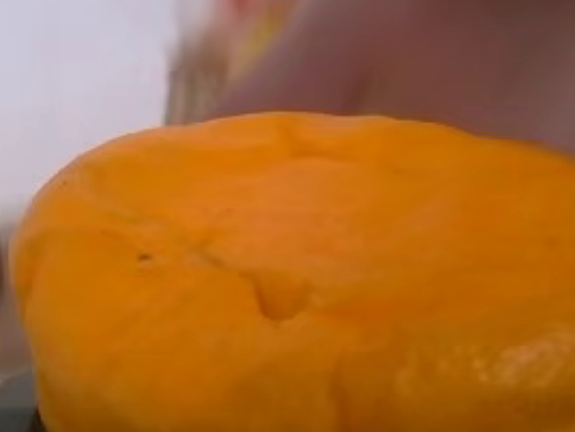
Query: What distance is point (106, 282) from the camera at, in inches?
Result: 2.7 in
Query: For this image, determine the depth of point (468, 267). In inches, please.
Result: 2.6 in
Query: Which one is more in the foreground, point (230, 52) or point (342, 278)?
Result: point (342, 278)
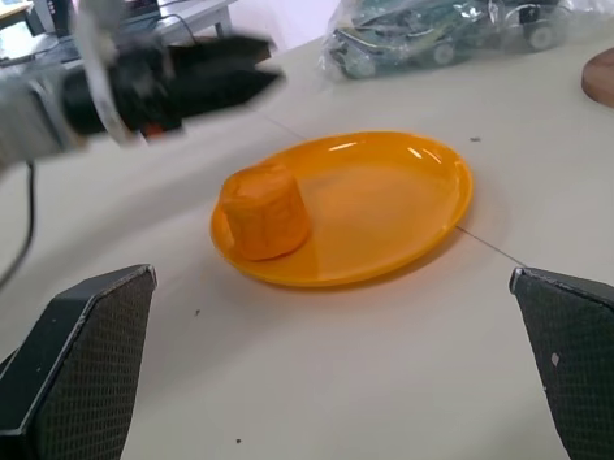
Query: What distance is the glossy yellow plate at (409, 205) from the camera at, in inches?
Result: 15.3 in
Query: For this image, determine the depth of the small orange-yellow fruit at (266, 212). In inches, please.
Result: 13.6 in
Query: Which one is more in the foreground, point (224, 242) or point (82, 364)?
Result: point (82, 364)
